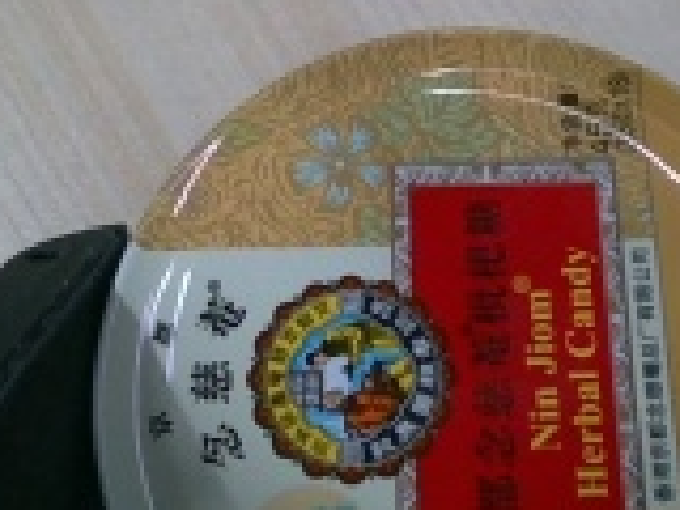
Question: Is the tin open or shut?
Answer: Shut

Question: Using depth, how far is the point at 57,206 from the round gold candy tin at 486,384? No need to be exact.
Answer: Approx. 0.08 m

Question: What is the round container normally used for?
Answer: Holding herbal candy

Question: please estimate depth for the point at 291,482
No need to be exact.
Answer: Approx. 0.07 m

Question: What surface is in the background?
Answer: It is a pale surface with a light wood-grain look.

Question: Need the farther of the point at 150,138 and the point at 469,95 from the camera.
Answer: The point at 150,138

